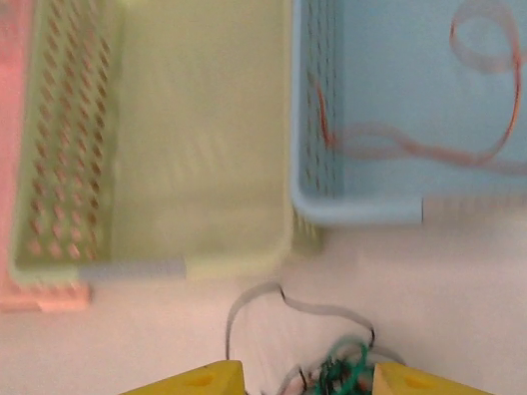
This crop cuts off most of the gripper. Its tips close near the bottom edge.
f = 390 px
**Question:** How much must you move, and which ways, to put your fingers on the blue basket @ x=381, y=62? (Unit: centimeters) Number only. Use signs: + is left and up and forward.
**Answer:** [-5.2, +6.0, +23.9]

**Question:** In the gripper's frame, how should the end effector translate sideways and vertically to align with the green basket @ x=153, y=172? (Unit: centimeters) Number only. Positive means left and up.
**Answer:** [+13.3, -2.7]

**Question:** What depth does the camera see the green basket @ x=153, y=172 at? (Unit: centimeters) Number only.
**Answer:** 33.7

